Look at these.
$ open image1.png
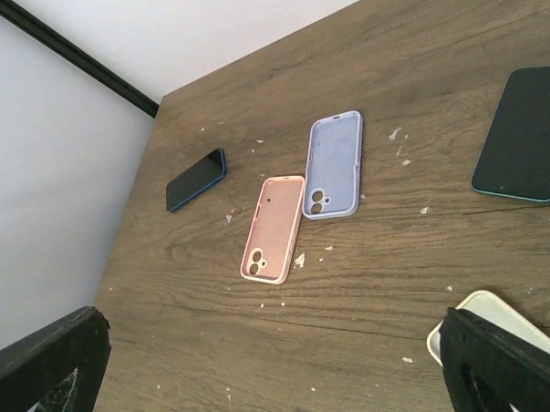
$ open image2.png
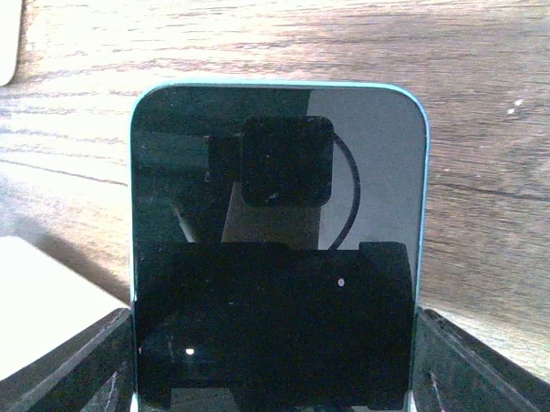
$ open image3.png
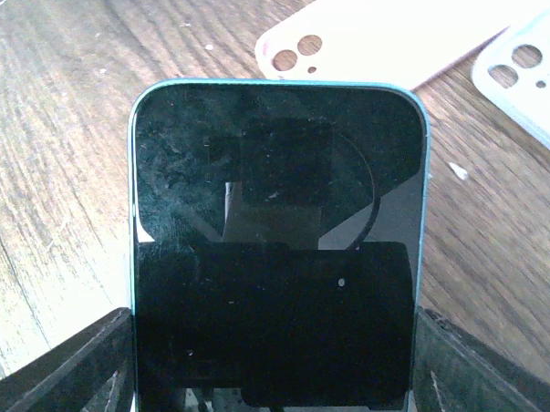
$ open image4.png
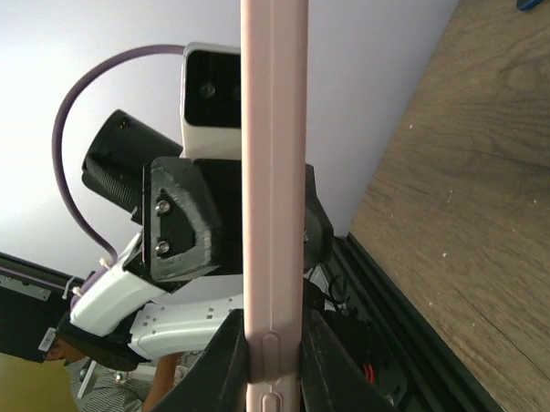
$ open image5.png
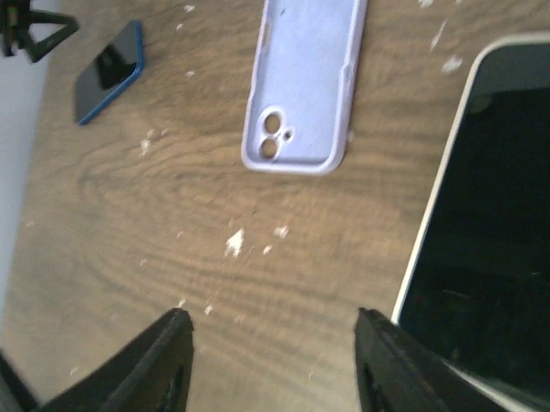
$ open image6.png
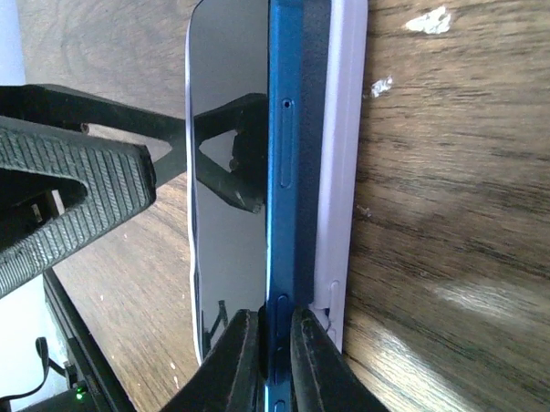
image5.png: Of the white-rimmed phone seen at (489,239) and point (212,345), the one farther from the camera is point (212,345).
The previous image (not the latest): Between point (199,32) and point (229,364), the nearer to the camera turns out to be point (229,364).
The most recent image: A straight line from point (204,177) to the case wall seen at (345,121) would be 49 millimetres long.
